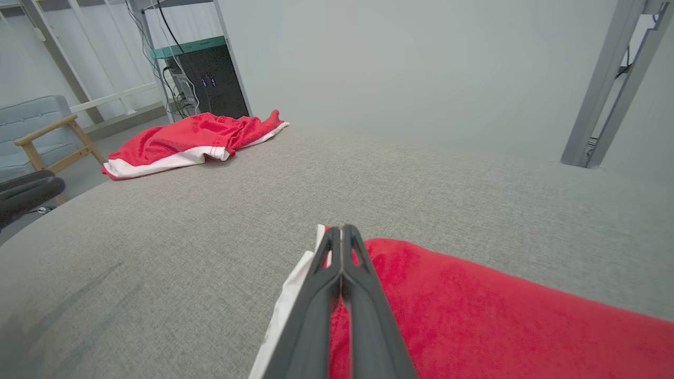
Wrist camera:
How far is the surface at (488,206) to the wooden chair at (47,137)? Answer in a sentence.
In the real scene, the surface at (488,206) and the wooden chair at (47,137) are separated by 177.8 centimeters, point to point.

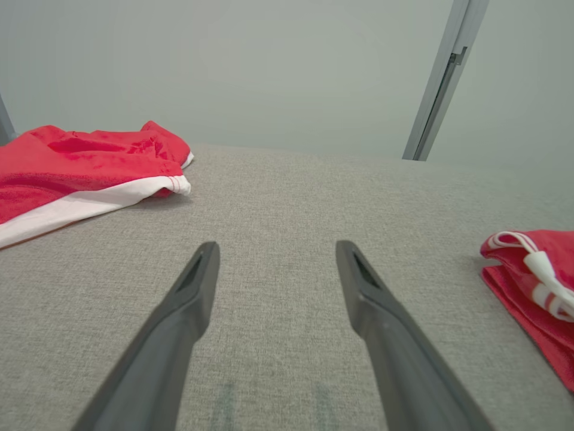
How far is the surface at (464,219) to the surface at (423,222)? Answer in a sentence.
In the real scene, the surface at (464,219) and the surface at (423,222) are separated by 4.7 centimeters, point to point.

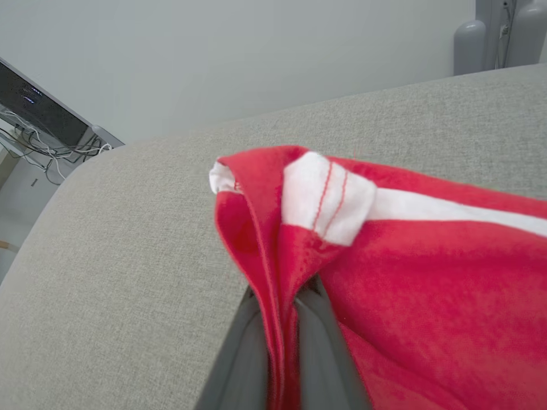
How far is the garment at (428,274) to the surface at (141,197)? Answer in a sentence.
In the real scene, the garment at (428,274) and the surface at (141,197) are separated by 28.1 centimeters, point to point.

